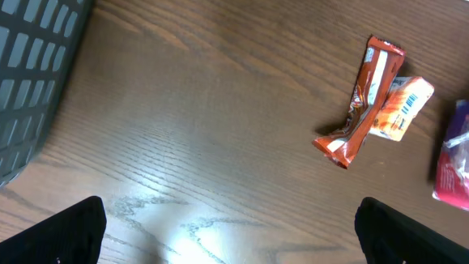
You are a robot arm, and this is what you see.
Splitting the picture with one vertical line so the red-orange candy bar and the wrapper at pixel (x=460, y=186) land on different sides, which side gets the red-orange candy bar: left or right?
A: right
B: left
-> B
If the left and right halves of the photo were swapped, would the wrapper end up in the left half?
A: yes
B: no
-> A
Suppose the packet at pixel (x=410, y=93) got nudged directly away from the red-orange candy bar. Would it move to the left or right in the image?
A: right
B: left
-> A
Sweeping your eyes across from the left edge, would the packet at pixel (x=410, y=93) be seen after or before the midpoint?
A: before
B: after
-> B
